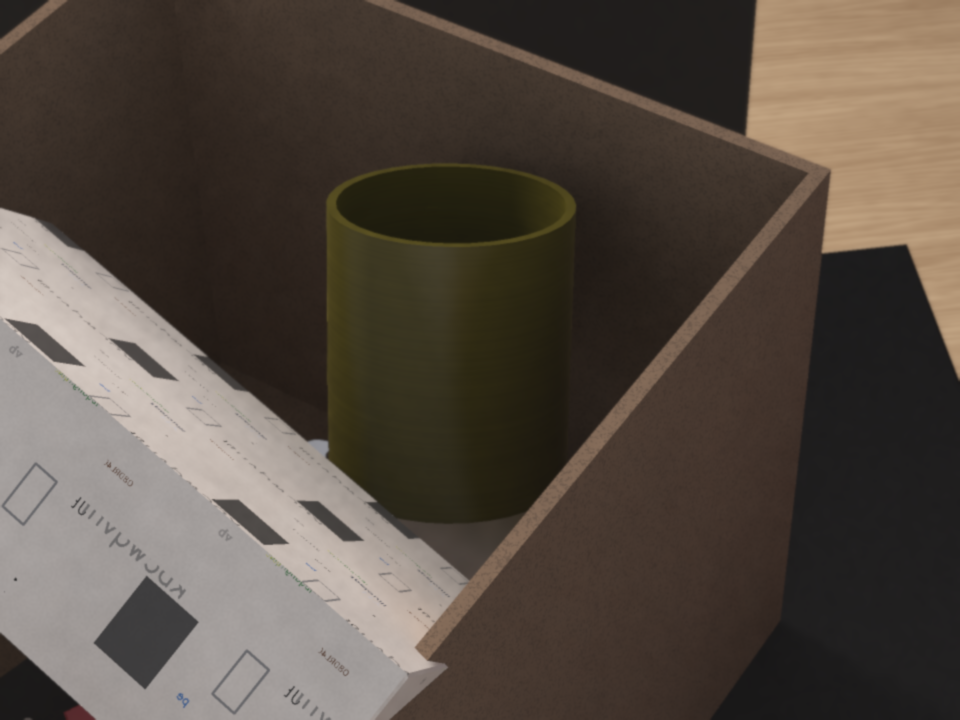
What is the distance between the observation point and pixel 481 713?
666 mm

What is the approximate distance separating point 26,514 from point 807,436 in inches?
16.94

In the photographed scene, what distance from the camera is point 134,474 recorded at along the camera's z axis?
1.996 ft

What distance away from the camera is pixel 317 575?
615mm

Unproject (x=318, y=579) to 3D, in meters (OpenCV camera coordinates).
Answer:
(-0.040, 0.055, 0.612)

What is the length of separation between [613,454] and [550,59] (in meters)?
0.70

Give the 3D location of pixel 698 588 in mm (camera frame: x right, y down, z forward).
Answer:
(71, 75, 798)

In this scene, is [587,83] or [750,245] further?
[587,83]

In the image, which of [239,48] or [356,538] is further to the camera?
[239,48]

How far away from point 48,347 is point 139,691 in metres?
0.09

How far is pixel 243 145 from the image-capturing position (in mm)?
898

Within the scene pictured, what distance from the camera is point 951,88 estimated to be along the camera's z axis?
2.52m

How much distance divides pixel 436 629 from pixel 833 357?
1.351 ft

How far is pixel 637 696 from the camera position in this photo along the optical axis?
2.577 ft

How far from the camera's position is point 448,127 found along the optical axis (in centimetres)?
82.7

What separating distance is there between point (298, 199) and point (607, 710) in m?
0.24

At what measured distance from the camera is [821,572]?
3.016 feet

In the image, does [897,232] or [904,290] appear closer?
[904,290]

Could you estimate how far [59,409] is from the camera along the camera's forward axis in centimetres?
61.4

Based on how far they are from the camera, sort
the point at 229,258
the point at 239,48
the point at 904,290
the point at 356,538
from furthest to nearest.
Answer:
the point at 904,290 > the point at 229,258 > the point at 239,48 > the point at 356,538

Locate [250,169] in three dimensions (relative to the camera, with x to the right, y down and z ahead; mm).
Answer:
(-85, -71, 905)

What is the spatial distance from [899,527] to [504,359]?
248mm

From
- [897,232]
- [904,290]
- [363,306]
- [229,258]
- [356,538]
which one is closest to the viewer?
[356,538]
